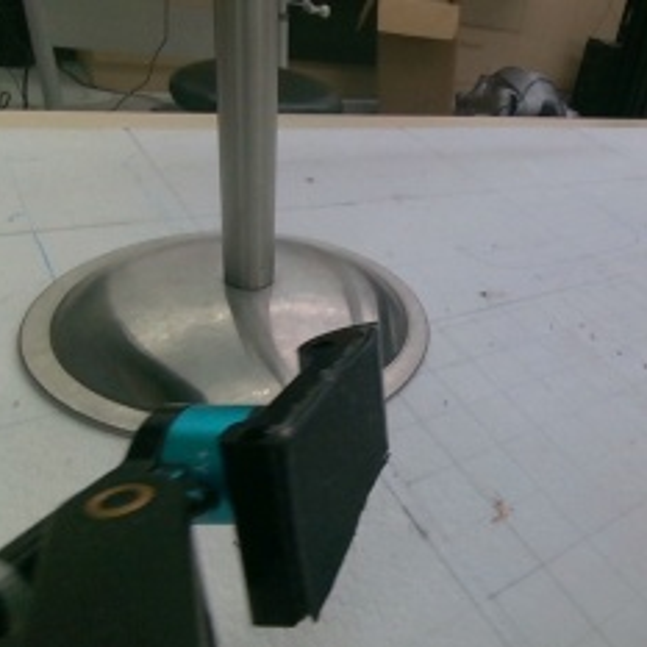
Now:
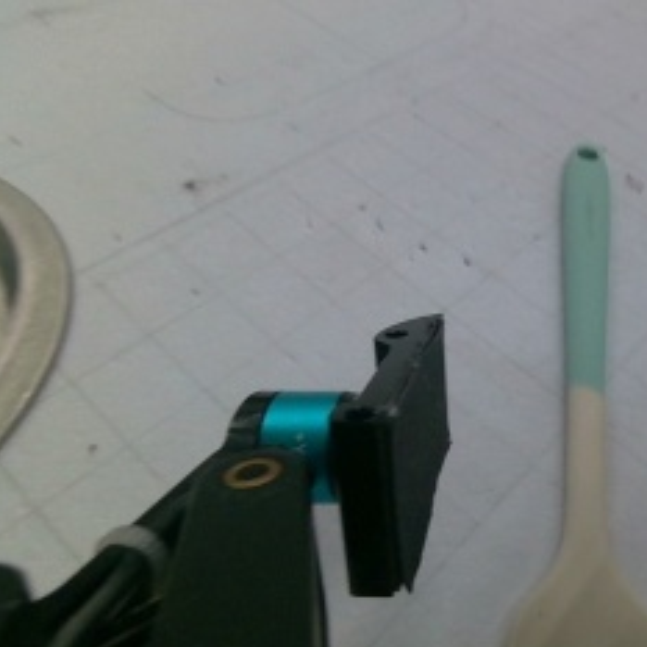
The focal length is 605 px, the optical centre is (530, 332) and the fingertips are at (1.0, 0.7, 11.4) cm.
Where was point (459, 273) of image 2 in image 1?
[642, 370]
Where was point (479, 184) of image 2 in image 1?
out of view
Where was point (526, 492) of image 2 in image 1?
out of view
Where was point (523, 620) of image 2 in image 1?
out of view
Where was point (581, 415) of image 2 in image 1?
out of view
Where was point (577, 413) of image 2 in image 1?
out of view
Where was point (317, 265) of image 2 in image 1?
[558, 348]
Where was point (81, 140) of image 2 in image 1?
[424, 260]
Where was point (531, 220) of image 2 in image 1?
out of view
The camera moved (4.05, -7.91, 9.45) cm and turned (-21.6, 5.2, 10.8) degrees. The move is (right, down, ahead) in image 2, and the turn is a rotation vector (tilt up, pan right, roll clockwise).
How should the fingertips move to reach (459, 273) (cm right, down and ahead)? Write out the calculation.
Match in image 1: (642, 370)
Lens distortion: small
Corrected for the turn = (642, 370) rotated by (21.6, -5.2, -10.8) degrees = (573, 120)
Parallax in y = 120 - 273 = -153 px
Pixels from centre = 120 - 332 = -212 px
Depth = (focal length * move down - pixels from centre * move ahead) / parallax = (605 * (-7.91) - (-212) * 9.45) / (-153) = (-4785.55 - (-2003.4)) / (-153) = -2782.15 / (-153) = 18.2 cm
Right of the camera = (x - centre x) * depth / focal length = (459 - 530) * 18.2 / 605 = -2.1 cm
Down from the camera = (y - centre y) * depth / focal length = (273 - 332) * 18.2 / 605 = -1.8 cm
Offset = (right, down, depth) - fingertips = (-2.1, -1.8, 18.2) - (1.0, 0.7, 11.4) = (-3.1, -2.5, 6.8) cm
Between the fingers? no
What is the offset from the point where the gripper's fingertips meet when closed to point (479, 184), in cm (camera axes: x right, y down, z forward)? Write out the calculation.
Match in image 1: out of view, so can't triangulate
Depth by eye ~ 20.7 cm
Right of the camera = (x - centre x) * depth / focal length = (479 - 530) * 20.7 / 605 = -1.7 cm
Down from the camera = (y - centre y) * depth / focal length = (184 - 332) * 20.7 / 605 = -5.1 cm
Offset = (right, down, depth) - fingertips = (-1.7, -5.1, 20.7) - (1.0, 0.7, 11.4) = (-2.7, -5.8, 9.3) cm
Between the fingers? no
